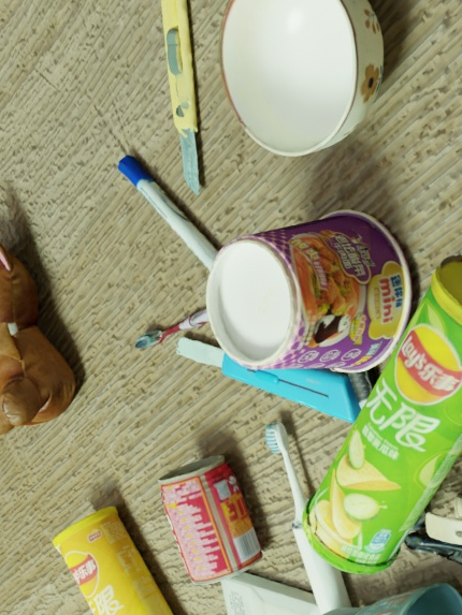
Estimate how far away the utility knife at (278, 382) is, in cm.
77.1
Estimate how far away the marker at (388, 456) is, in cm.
69.2
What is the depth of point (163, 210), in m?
0.781
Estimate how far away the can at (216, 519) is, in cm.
83.5
